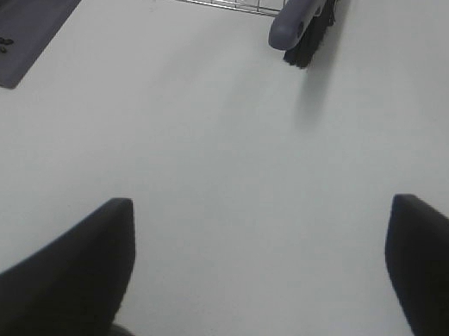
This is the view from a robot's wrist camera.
(1) With a tolerance of 30 millimetres, is the gripper pointed at the brush handle?
Solution: no
(2) Along the tool's pointing axis, how far past the tip is the brush handle? Give it in millimeters.
Solution: 350 millimetres
